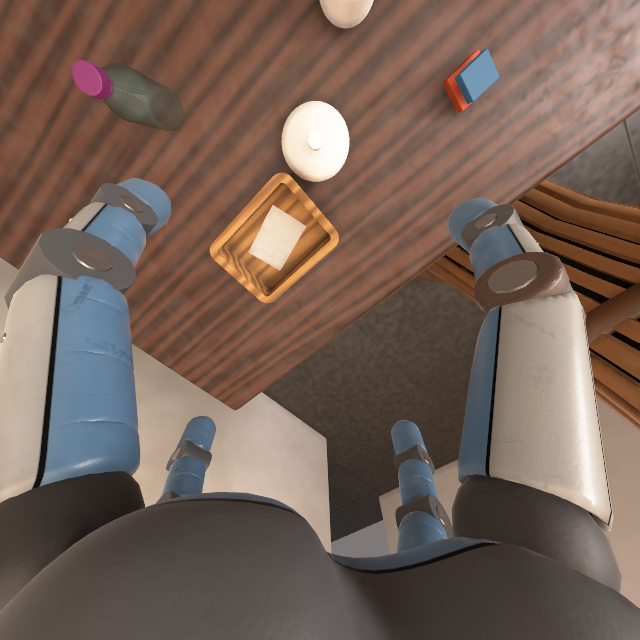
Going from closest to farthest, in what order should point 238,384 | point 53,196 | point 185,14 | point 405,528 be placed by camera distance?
point 405,528
point 185,14
point 53,196
point 238,384

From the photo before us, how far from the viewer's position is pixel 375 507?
2.719m

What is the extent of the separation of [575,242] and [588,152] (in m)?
1.019

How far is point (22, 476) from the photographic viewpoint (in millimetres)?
41

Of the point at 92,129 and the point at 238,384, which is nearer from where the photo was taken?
the point at 92,129

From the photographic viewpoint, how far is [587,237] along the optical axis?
62.1 cm

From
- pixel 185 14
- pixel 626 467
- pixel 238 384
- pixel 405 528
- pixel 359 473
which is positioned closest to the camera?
pixel 405 528

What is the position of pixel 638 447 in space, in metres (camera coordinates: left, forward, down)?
(-1.987, 1.679, 0.795)

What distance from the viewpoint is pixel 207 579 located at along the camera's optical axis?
24mm

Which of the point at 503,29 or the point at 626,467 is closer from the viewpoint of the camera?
the point at 503,29

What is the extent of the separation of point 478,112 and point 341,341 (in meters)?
1.316

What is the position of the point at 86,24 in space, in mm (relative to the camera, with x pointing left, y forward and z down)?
(407, 469, -515)

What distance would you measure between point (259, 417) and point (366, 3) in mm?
1804

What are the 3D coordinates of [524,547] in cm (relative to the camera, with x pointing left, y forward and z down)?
(-3.1, 4.1, 3.4)

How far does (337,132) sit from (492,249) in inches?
21.12

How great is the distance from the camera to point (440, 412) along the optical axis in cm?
205.9

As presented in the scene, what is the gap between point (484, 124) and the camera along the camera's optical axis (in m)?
0.550

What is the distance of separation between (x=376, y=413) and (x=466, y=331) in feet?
2.892

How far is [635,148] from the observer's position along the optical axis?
1.231 meters

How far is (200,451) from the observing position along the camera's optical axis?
7.00 inches

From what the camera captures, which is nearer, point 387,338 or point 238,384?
point 238,384

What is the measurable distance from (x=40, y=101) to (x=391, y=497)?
10.313 feet

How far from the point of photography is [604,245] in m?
0.583
